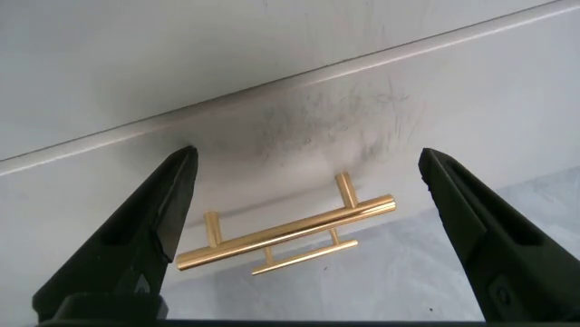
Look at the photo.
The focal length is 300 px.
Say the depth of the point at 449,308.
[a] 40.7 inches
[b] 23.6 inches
[b]
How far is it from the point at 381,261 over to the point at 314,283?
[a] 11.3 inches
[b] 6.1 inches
[b]
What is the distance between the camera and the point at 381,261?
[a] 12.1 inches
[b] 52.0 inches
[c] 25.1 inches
[c]
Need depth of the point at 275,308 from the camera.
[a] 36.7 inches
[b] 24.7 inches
[b]
